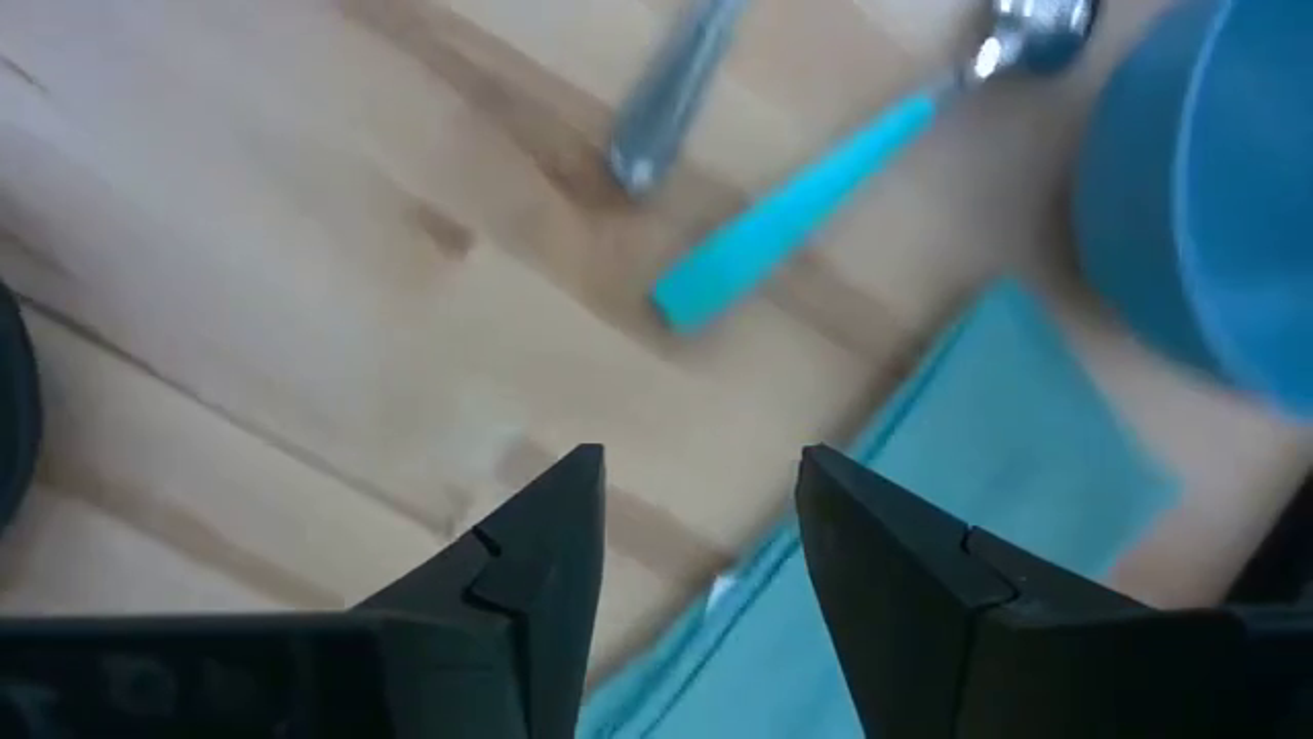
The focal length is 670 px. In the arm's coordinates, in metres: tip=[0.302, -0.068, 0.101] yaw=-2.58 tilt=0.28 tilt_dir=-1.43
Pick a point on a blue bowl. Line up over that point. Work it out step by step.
Blue bowl: at (1238, 304)
Spot straight below the gripper: (646, 386)
Gap right in the image: about 0.208 m
Gap up in the image: about 0.029 m
Image right, in the arm's axes = (cos(yaw), sin(yaw)) = (cos(-2.58), sin(-2.58)) = (-0.846, -0.533)
Image up, in the arm's axes = (-sin(yaw), cos(yaw)) = (0.533, -0.846)
Move = gap right * image right + gap up * image up = 0.208 * (-0.846, -0.533) + 0.029 * (0.533, -0.846) = (-0.161, -0.135) m
New position = tip + move = (0.302, -0.068) + (-0.161, -0.135) = (0.141, -0.203) m
Length of the move = sqrt((-0.161)^2 + (-0.135)^2) = 0.210 m
Lined up before the move (within 0.02 m)? 0.210 >= 0.02, so no
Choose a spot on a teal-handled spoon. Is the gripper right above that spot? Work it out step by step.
Teal-handled spoon: at (1032, 44)
Spot straight below the gripper: (646, 386)
Gap right in the image: about 0.131 m
Gap up in the image: about 0.117 m
Image right, in the arm's axes = (cos(yaw), sin(yaw)) = (cos(-2.58), sin(-2.58)) = (-0.846, -0.533)
Image up, in the arm's axes = (-sin(yaw), cos(yaw)) = (0.533, -0.846)
Move = gap right * image right + gap up * image up = 0.131 * (-0.846, -0.533) + 0.117 * (0.533, -0.846) = (-0.048, -0.169) m
New position = tip + move = (0.302, -0.068) + (-0.048, -0.169) = (0.254, -0.237) m
Length of the move = sqrt((-0.048)^2 + (-0.169)^2) = 0.176 m
Lined up (within 0.02 m)? 0.176 >= 0.02, so no
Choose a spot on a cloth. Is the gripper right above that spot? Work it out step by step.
Cloth: at (1000, 438)
Spot straight below the gripper: (646, 386)
Gap right in the image: about 0.132 m
Gap up in the image: about -0.021 m
Image right, in the arm's axes = (cos(yaw), sin(yaw)) = (cos(-2.58), sin(-2.58)) = (-0.846, -0.533)
Image up, in the arm's axes = (-sin(yaw), cos(yaw)) = (0.533, -0.846)
Move = gap right * image right + gap up * image up = 0.132 * (-0.846, -0.533) + (-0.021) * (0.533, -0.846) = (-0.123, -0.053) m
New position = tip + move = (0.302, -0.068) + (-0.123, -0.053) = (0.179, -0.121) m
Length of the move = sqrt((-0.123)^2 + (-0.053)^2) = 0.134 m
Lined up (within 0.02 m)? 0.134 >= 0.02, so no
